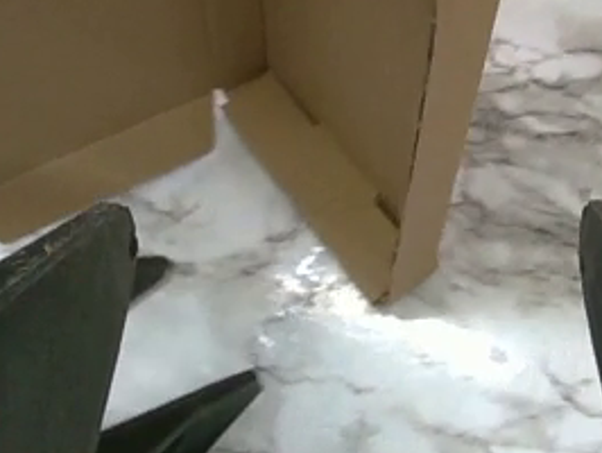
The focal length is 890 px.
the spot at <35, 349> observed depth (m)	0.115
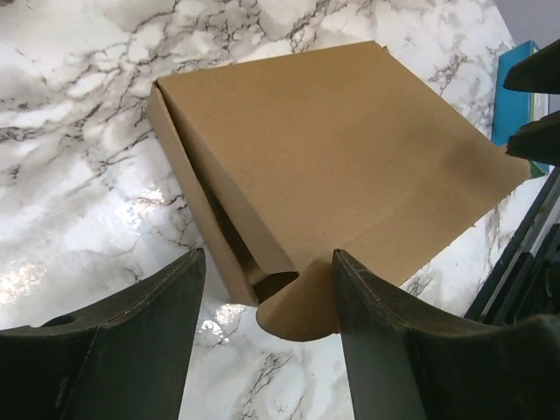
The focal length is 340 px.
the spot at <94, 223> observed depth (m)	0.185
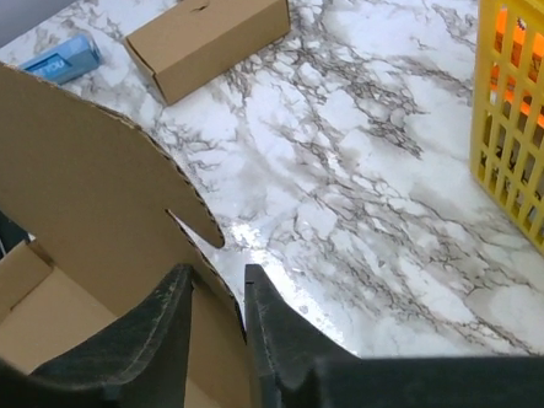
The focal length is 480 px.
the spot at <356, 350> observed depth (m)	0.402
